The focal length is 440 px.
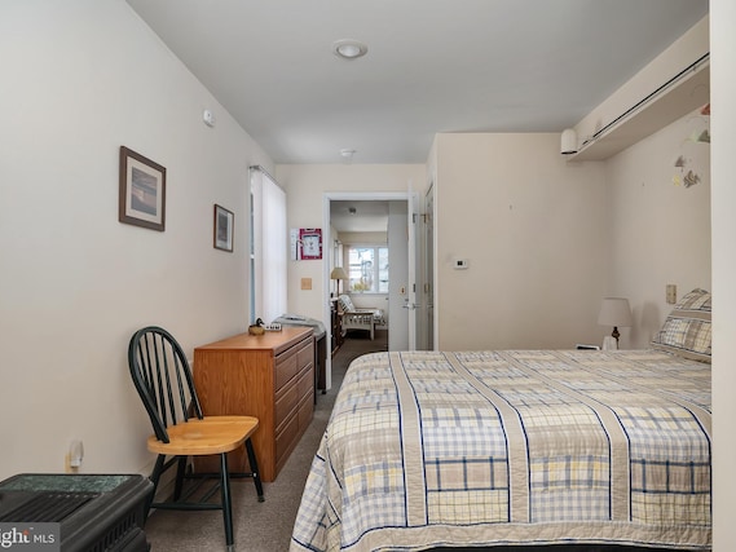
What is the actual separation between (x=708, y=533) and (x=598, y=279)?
2742mm

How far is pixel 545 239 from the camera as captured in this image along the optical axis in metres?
3.87

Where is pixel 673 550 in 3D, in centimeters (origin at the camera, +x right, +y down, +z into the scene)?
(99, 89, 139)

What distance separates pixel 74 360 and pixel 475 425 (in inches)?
60.9

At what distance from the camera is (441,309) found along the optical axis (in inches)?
154

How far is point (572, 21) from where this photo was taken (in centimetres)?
218

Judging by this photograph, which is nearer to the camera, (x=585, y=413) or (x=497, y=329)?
(x=585, y=413)

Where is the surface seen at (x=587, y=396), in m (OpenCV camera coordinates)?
(0.83, 0.45, 1.62)

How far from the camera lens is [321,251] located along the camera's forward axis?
4843 mm

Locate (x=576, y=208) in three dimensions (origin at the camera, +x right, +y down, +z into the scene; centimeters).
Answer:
(185, -60, 383)

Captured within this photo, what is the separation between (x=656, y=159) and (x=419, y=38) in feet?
6.35

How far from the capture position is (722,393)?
3.30ft

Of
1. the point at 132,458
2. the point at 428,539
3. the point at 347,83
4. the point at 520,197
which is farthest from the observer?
the point at 520,197

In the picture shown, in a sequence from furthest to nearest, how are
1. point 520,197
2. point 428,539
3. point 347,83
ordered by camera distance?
1. point 520,197
2. point 347,83
3. point 428,539

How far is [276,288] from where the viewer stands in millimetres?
4464

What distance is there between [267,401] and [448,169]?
98.8 inches

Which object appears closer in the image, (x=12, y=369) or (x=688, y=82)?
(x=12, y=369)

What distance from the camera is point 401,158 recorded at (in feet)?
15.2

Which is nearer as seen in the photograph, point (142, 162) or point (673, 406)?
point (673, 406)

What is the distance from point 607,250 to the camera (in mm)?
3794

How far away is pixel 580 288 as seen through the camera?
3.84 metres

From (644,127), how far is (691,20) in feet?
2.78

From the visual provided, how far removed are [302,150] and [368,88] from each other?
5.12ft
